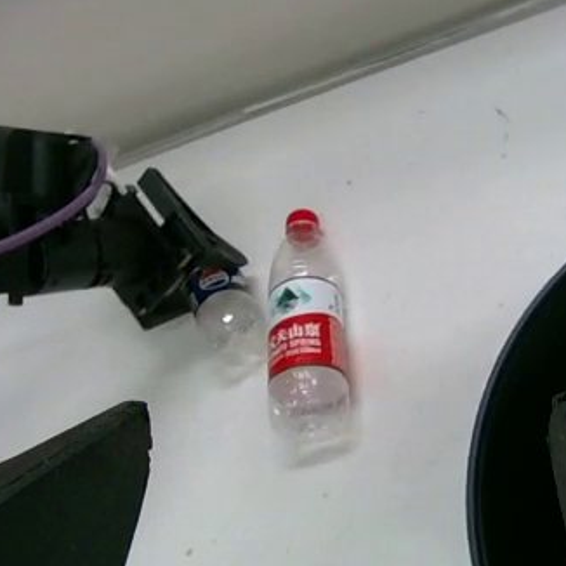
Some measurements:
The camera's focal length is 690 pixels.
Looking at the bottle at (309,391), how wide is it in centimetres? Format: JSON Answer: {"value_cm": 5.9}
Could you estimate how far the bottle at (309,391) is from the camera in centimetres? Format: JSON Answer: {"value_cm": 51.8}
